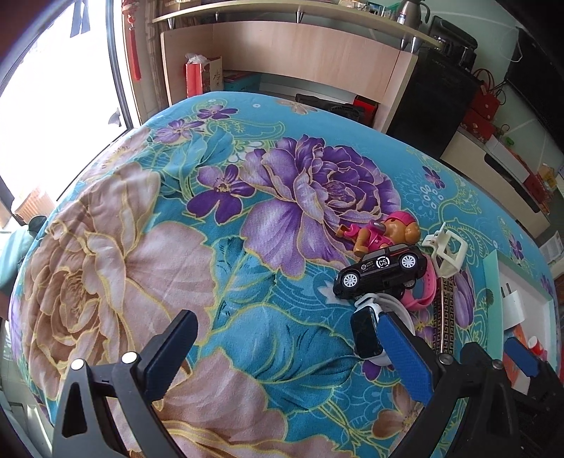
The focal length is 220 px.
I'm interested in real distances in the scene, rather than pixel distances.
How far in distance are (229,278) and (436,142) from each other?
4.349ft

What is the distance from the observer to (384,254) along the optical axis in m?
0.147

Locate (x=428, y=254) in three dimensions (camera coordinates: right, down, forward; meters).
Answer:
(0.159, 0.007, 0.205)

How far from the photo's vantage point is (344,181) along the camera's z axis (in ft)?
0.784

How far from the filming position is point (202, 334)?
138 millimetres

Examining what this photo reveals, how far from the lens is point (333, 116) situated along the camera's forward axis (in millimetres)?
330

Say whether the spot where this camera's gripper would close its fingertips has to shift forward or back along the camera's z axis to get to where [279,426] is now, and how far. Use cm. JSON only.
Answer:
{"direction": "back", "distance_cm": 1.9}

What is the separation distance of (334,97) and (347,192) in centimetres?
144.7

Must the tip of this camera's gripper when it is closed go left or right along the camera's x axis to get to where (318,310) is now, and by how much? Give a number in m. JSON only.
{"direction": "right", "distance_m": 0.025}

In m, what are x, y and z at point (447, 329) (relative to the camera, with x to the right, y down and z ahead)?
(0.149, 0.075, 0.148)

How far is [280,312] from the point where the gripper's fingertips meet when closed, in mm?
28

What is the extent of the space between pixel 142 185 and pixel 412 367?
26.2 cm

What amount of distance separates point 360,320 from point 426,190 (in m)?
0.228

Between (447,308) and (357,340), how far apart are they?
0.104 meters

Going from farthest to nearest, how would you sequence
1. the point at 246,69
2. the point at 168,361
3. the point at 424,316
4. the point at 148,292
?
the point at 246,69
the point at 424,316
the point at 148,292
the point at 168,361

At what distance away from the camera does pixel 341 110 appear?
2.650 ft

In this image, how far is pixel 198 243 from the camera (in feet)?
0.573

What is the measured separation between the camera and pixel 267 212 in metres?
0.200

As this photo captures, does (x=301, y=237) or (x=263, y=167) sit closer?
(x=301, y=237)

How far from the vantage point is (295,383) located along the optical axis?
129mm

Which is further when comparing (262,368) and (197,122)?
(197,122)

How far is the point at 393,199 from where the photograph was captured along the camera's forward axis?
0.237 metres

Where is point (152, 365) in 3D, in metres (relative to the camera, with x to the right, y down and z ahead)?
(-0.051, 0.044, 0.062)

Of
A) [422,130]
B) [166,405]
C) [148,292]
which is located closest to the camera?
[166,405]

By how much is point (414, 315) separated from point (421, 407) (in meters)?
0.089

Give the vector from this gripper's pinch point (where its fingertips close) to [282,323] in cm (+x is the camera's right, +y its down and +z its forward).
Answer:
(-0.2, 2.0, 2.0)

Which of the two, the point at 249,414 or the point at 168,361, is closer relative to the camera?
the point at 168,361
